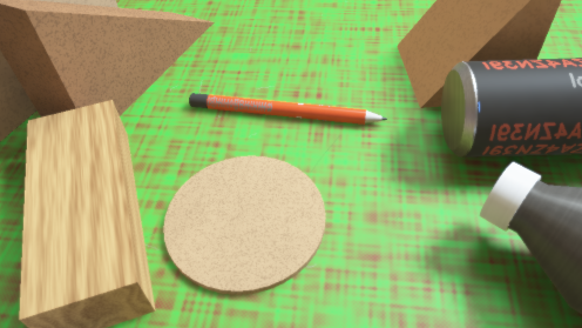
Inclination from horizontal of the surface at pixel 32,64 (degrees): 90°
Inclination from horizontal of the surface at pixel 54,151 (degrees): 0°
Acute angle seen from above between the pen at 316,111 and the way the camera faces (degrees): 76°
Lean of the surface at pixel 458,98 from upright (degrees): 0°
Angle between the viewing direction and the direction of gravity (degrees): 41°
